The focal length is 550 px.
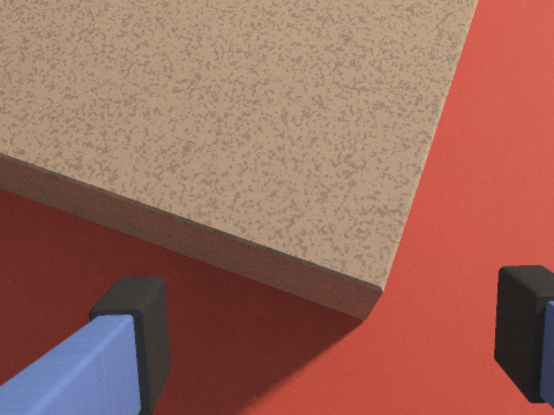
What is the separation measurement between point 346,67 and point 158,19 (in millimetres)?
49

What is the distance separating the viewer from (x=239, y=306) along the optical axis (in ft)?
0.587

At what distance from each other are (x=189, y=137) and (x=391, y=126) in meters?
0.047

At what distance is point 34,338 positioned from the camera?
182mm

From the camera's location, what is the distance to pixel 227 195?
125 millimetres

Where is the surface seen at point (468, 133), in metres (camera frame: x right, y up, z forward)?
(0.066, 0.026, 0.189)

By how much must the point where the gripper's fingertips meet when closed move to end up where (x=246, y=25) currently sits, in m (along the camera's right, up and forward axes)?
(-0.020, 0.069, 0.019)

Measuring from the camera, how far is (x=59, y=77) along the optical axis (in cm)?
13.8

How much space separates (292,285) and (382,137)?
54 mm

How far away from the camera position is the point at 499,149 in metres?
0.187

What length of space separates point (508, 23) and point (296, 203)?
0.130 meters

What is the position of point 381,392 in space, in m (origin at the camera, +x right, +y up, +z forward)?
(0.032, -0.056, 0.167)

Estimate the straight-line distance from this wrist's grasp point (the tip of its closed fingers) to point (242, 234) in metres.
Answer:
0.027

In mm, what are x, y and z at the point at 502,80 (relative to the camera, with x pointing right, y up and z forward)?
(80, 45, 194)

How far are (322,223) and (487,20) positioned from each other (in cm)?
12.8

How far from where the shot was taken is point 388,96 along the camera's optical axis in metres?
0.129

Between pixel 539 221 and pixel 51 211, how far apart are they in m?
0.164

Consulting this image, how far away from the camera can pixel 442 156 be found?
0.188m

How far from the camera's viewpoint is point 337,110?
0.423 ft

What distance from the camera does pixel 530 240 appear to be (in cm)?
17.7
